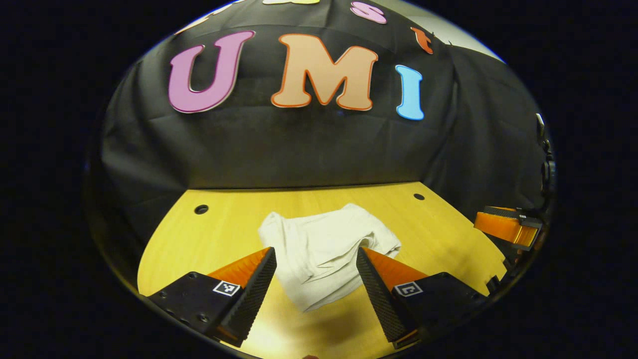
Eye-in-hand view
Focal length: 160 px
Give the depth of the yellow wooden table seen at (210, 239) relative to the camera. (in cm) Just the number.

29.8

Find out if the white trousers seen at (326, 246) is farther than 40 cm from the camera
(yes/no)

no

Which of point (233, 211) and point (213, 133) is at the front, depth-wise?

point (213, 133)

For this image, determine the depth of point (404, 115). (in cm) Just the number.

41.3

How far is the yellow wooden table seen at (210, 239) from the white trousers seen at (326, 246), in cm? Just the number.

27.9

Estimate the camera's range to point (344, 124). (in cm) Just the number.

40.7

